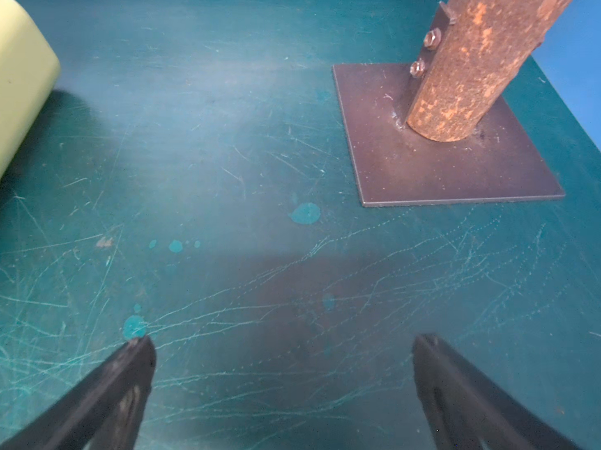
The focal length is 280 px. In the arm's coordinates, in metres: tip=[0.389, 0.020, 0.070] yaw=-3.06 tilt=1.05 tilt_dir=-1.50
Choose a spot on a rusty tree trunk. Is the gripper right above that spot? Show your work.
Rusty tree trunk: pixel (480, 52)
Spot straight below the gripper: (283, 378)
Gap right in the image ≈ 0.123 m
Gap up in the image ≈ 0.164 m
Image right, in the arm's axes = (cos(yaw), sin(yaw)) = (cos(-3.06), sin(-3.06)) = (-0.997, -0.082)
Image up, in the arm's axes = (-sin(yaw), cos(yaw)) = (0.082, -0.997)
Move = gap right * image right + gap up * image up = 0.123 * (-0.997, -0.082) + 0.164 * (0.082, -0.997) = (-0.109, -0.174) m
New position = tip + move = (0.389, 0.020) + (-0.109, -0.174) = (0.280, -0.154) m
Length of the move = sqrt((-0.109)^2 + (-0.174)^2) = 0.205 m
Lined up (within 0.02 m)? 0.205 >= 0.02, so no
